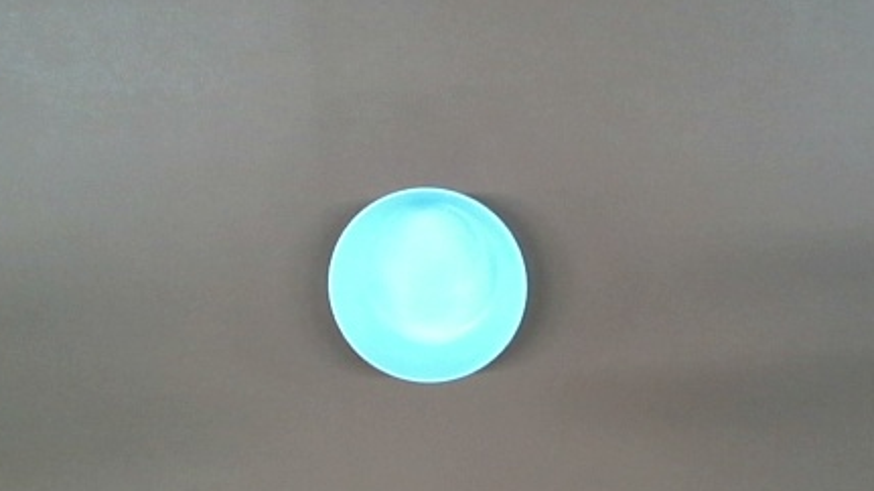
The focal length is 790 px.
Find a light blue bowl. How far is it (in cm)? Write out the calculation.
Location: (426, 264)
Edges: (329, 286), (526, 286)
Size in pixels = 526 - 329 = 197 px
Physical size ≈ 12.3 cm
Depth = focal length * physical size / size in pixels = 790 * 12.3 / 197 = 49.3 cm
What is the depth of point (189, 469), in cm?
55.3
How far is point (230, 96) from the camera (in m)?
0.491
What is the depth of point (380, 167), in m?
0.499
